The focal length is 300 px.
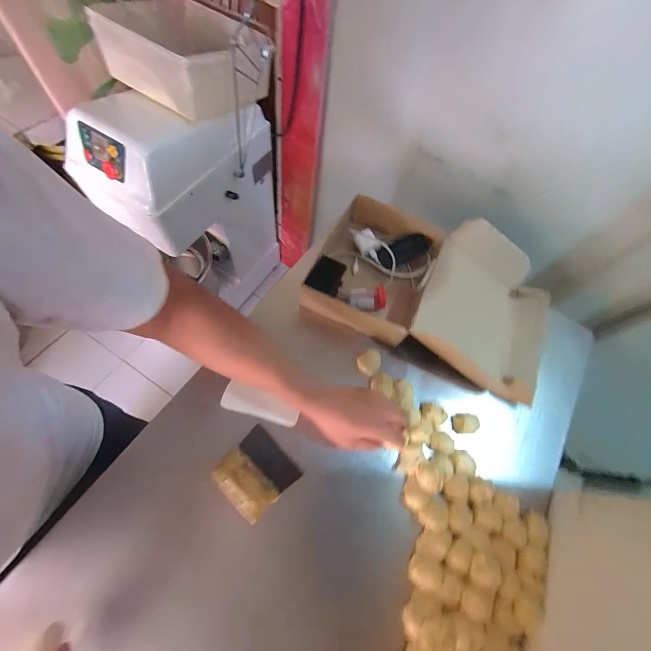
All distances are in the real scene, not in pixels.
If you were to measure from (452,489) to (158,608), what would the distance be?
0.445 m

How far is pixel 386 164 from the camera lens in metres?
1.224

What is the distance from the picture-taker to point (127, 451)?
0.484 meters

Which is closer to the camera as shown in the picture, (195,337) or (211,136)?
(195,337)

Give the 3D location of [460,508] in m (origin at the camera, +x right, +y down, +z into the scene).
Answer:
(0.208, 0.282, 0.463)

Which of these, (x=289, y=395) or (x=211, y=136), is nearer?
(x=289, y=395)

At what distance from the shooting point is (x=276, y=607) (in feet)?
1.344

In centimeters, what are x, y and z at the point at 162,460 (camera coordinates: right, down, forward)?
(-27.1, 22.4, 49.7)

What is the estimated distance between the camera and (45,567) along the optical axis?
15.50 inches

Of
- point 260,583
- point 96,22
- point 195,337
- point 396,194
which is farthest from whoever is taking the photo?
point 396,194

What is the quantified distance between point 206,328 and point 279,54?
882 millimetres

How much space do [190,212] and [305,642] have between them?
994 mm

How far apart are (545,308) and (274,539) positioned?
66.8 cm

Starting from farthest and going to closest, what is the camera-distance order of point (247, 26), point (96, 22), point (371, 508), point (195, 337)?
point (247, 26) > point (96, 22) > point (371, 508) > point (195, 337)

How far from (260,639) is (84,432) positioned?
0.401 m

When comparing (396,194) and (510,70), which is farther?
(396,194)

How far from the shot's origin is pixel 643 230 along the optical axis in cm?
72.6

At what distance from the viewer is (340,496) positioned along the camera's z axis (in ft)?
1.705

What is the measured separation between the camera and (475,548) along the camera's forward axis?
43.7cm

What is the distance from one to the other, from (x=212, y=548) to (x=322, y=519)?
17.3 cm

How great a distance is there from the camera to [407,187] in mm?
1302

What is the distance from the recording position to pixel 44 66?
28.47 inches

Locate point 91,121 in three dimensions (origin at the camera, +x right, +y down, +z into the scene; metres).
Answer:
(-0.552, -0.482, 0.706)
